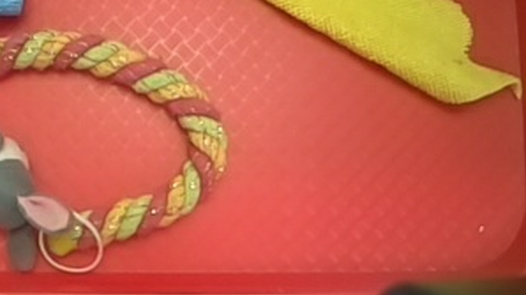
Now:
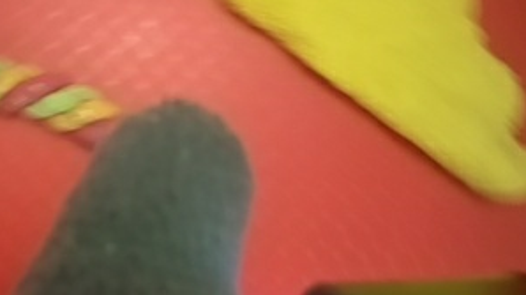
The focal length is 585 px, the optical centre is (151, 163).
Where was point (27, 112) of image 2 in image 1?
[77, 63]
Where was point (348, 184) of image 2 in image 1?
[332, 102]
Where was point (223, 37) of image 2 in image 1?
[218, 0]
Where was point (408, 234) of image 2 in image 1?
[388, 139]
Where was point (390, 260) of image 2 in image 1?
[377, 161]
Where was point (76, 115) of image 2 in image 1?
[114, 61]
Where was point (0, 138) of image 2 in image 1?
[57, 89]
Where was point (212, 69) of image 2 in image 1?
[212, 24]
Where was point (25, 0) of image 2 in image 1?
out of view
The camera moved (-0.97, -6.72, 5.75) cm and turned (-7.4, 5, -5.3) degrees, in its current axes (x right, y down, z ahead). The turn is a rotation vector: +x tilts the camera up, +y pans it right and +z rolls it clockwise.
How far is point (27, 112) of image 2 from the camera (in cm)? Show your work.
Same point in image 1: (77, 63)
Lens distortion: small
With the camera's turn undone = (77, 63) rotated by (7.4, -5, 5.3) degrees = (35, -28)
Parallax in y = -28 − 112 = -140 px
Pixels from centre = -28 − 163 = -191 px
Depth = (focal length × move down − pixels from centre × move ahead) ÷ parallax = (585 × (-6.72) − (-191) × 5.75) ÷ (-140) = (-3931.2 − (-1098.25)) ÷ (-140) = -2832.95 ÷ (-140) = 20.2 cm
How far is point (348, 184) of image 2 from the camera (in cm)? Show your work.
Same point in image 1: (332, 102)
Lens distortion: small
With the camera's turn undone = (332, 102) rotated by (7.4, -5, 5.3) degrees = (289, 41)
Parallax in y = 41 − 184 = -143 px
Pixels from centre = 41 − 163 = -122 px
Depth = (focal length × move down − pixels from centre × move ahead) ÷ parallax = (585 × (-6.72) − (-122) × 5.75) ÷ (-143) = (-3931.2 − (-701.5)) ÷ (-143) = -3229.7 ÷ (-143) = 22.6 cm
